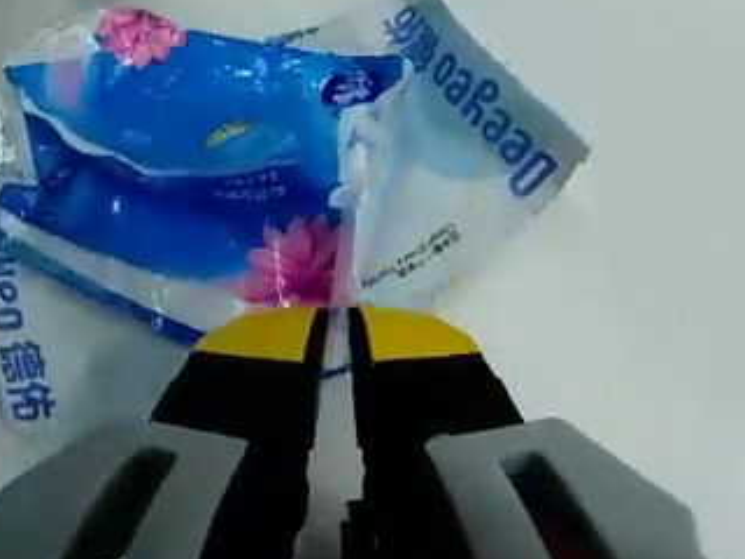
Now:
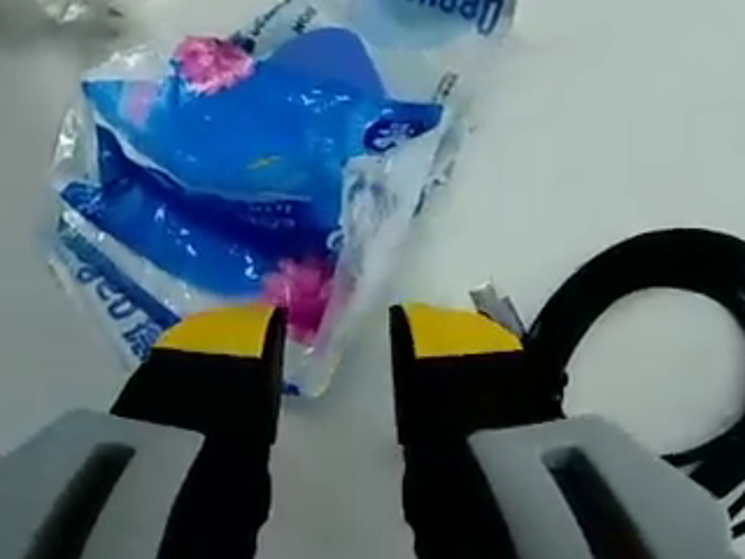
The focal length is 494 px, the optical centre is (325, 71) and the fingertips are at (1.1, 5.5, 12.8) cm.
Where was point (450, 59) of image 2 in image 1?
[465, 205]
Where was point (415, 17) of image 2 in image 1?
[450, 127]
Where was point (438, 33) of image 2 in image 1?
[469, 161]
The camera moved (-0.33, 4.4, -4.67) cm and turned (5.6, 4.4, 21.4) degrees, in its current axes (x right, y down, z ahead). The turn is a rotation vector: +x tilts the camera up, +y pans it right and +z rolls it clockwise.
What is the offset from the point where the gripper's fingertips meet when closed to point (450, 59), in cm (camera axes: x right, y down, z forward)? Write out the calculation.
In image 1: (465, 205)
Lens distortion: small
Without the rotation = (465, 205) rotated by (-5.6, -4.4, -21.4) degrees = (477, 199)
Parallax in y = 199 - 59 = 140 px
Pixels from centre = 199 - 71 = 128 px
Depth = (focal length * move down - pixels from centre * move ahead) / parallax = (494 * 4.4 - 128 * (-4.67)) / 140 = (2173.6 - (-597.76)) / 140 = 2771.36 / 140 = 19.8 cm
Right of the camera = (x - centre x) * depth / focal length = (450 - 325) * 19.8 / 494 = 5.0 cm
Down from the camera = (y - centre y) * depth / focal length = (59 - 71) * 19.8 / 494 = -0.5 cm
Offset = (right, down, depth) - fingertips = (5.0, -0.5, 19.8) - (1.1, 5.5, 12.8) = (3.9, -6.0, 7.0) cm
Would the fingertips close on that exact spot? no
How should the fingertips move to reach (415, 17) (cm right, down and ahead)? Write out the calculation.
In image 1: (450, 127)
Lens distortion: small
Without the rotation = (450, 127) rotated by (-5.6, -4.4, -21.4) degrees = (433, 131)
Parallax in y = 131 - 17 = 114 px
Pixels from centre = 131 - 71 = 60 px
Depth = (focal length * move down - pixels from centre * move ahead) / parallax = (494 * 4.4 - 60 * (-4.67)) / 114 = (2173.6 - (-280.2)) / 114 = 2453.8 / 114 = 21.5 cm
Right of the camera = (x - centre x) * depth / focal length = (415 - 325) * 21.5 / 494 = 3.9 cm
Down from the camera = (y - centre y) * depth / focal length = (17 - 71) * 21.5 / 494 = -2.4 cm
Offset = (right, down, depth) - fingertips = (3.9, -2.4, 21.5) - (1.1, 5.5, 12.8) = (2.8, -7.9, 8.7) cm
Would the fingertips close on that exact spot? no
